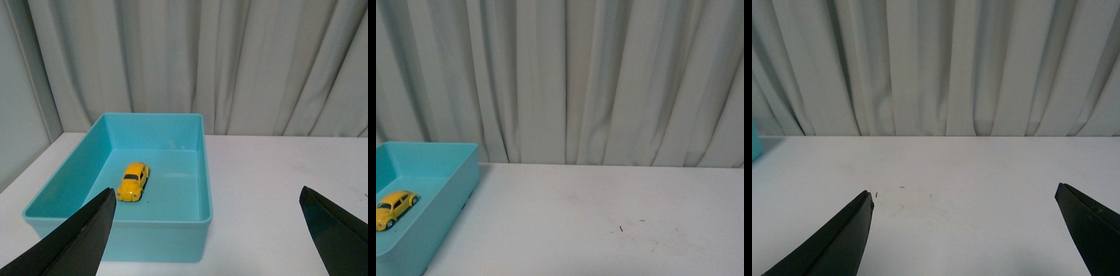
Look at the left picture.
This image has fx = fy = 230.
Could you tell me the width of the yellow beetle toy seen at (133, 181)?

roughly 4.1 cm

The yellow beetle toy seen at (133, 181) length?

I'd guess 8.3 cm.

